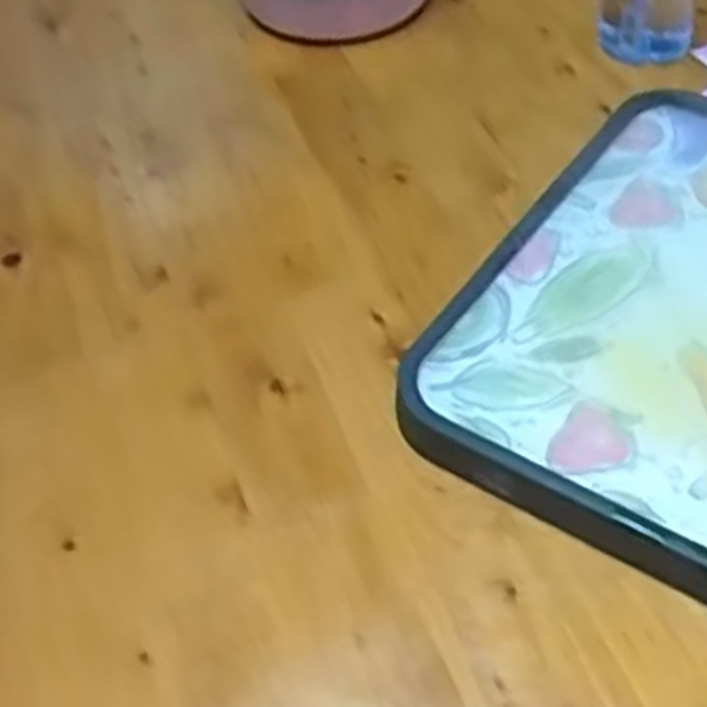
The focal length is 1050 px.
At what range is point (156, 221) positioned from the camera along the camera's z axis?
0.597 m

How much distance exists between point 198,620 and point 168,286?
7.78 inches

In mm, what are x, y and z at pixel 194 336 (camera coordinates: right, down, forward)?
(-79, -9, 538)

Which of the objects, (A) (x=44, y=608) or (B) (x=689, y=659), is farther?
(A) (x=44, y=608)

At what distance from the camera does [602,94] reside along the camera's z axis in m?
0.641

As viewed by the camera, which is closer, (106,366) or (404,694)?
(404,694)

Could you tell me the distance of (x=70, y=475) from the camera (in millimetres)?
476

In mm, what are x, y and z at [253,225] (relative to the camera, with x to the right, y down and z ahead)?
(-55, -72, 593)

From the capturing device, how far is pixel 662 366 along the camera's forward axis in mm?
469

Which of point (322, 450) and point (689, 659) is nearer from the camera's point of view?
point (689, 659)

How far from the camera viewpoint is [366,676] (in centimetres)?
41.4

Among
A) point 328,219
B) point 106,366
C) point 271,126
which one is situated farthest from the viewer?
point 271,126

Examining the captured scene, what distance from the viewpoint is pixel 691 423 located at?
0.448 metres

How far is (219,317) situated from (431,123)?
7.55 inches

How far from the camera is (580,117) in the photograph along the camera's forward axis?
0.616m

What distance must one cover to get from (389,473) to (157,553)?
0.102m

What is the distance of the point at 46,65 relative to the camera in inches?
27.47

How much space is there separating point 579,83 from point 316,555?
358 millimetres

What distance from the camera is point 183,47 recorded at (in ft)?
2.326

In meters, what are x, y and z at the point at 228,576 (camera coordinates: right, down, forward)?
(-0.050, 0.091, 0.441)

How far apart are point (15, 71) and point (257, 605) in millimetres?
415

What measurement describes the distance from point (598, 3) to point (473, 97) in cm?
12.5

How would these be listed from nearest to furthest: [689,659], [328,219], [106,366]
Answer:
[689,659] → [106,366] → [328,219]
